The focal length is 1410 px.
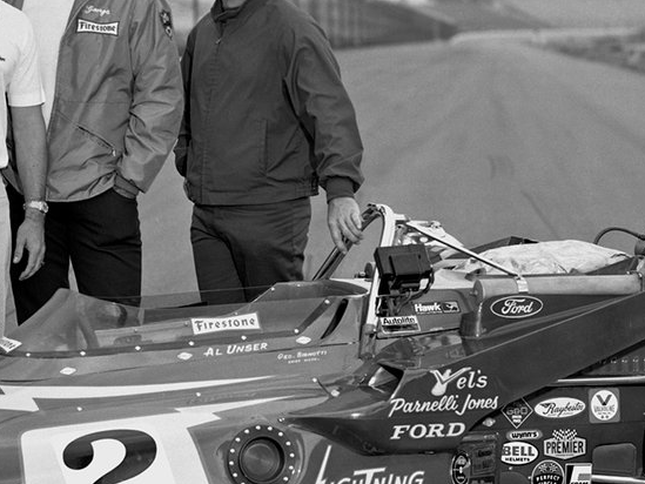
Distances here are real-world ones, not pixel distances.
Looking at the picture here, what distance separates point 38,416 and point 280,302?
3.11 ft

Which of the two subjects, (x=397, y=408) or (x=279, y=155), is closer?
(x=397, y=408)

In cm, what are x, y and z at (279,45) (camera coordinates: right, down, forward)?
(-16, -70, 503)

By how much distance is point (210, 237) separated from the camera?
5228 mm

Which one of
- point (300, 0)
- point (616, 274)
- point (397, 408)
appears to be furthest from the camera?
point (300, 0)

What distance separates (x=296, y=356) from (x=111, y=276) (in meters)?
1.28

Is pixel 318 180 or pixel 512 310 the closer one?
pixel 512 310

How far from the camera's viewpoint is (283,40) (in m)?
5.02

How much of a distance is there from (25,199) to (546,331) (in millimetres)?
1924

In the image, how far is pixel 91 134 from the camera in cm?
504

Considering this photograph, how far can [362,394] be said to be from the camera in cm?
389

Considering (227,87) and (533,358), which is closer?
(533,358)

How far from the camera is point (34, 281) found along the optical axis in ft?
17.1

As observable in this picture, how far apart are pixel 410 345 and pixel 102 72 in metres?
1.66

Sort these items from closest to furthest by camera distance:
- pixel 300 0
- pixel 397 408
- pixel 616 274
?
pixel 397 408 → pixel 616 274 → pixel 300 0

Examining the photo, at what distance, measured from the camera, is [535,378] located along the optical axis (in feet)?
13.1

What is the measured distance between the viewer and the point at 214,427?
3705mm

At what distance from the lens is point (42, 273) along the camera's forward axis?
208 inches

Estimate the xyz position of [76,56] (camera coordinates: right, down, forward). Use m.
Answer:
(-0.88, -0.67, 5.02)

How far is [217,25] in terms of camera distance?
514cm

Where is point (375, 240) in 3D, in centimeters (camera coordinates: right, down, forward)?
(42, -1, 1130)

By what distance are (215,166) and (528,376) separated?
5.37ft

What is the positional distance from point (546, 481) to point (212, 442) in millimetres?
989
